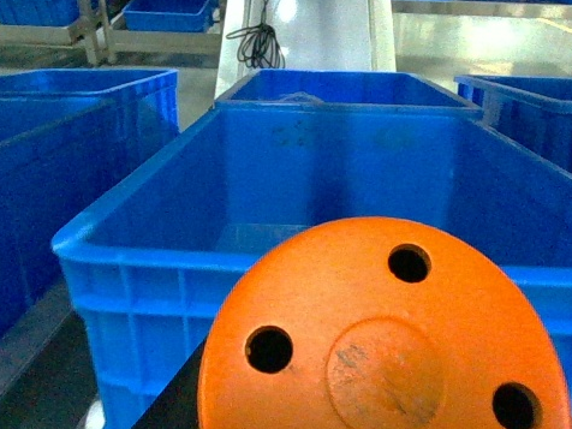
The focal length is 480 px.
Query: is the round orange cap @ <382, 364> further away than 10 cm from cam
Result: no
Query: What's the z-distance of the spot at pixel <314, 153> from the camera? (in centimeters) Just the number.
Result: 61.5
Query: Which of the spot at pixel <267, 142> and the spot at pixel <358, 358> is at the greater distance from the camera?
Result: spot at pixel <267, 142>
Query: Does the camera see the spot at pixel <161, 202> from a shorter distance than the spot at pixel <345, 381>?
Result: no
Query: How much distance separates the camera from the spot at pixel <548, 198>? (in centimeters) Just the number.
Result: 37.2
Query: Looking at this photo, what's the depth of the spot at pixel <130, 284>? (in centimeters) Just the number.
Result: 21.9
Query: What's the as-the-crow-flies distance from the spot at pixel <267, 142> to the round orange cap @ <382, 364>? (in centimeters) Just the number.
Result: 55.9
